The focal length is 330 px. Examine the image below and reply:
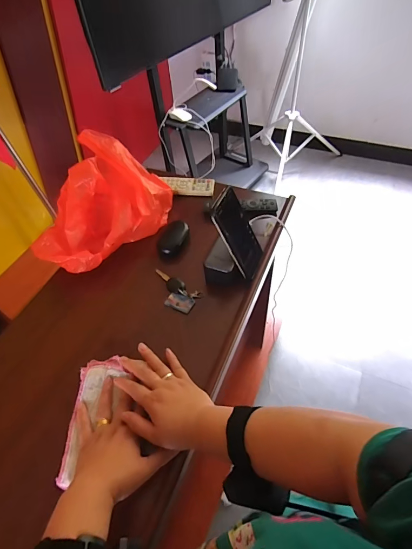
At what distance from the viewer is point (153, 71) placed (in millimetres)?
1401

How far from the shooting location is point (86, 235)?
65.6cm

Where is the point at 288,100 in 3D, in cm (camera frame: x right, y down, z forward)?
(47.9, -100.9, 189.0)

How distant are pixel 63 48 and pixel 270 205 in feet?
4.664

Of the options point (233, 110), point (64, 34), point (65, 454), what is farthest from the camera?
point (233, 110)

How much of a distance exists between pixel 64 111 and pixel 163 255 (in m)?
1.396

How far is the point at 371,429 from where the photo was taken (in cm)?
25.9

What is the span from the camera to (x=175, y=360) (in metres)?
0.501

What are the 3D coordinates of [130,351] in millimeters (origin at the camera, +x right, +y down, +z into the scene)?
(-120, 123, 518)

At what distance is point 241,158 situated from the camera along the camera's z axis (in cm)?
210.5

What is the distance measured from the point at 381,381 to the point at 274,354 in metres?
0.439

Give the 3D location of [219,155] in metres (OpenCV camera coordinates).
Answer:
(0.085, -0.769, 2.099)

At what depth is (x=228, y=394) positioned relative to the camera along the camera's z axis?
3.672ft

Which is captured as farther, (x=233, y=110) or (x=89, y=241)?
(x=233, y=110)

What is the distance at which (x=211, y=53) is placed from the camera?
2.074 meters

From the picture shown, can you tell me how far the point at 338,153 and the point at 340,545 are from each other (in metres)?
2.382

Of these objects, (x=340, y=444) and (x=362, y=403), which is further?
(x=362, y=403)

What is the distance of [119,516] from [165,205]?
543 millimetres

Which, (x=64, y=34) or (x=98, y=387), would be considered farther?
(x=64, y=34)

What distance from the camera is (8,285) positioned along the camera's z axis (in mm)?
1504

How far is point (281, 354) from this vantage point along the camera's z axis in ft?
4.664

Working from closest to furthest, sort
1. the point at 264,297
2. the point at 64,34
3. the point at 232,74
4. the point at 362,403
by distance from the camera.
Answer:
the point at 264,297 → the point at 362,403 → the point at 64,34 → the point at 232,74

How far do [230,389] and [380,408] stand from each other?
2.080 ft
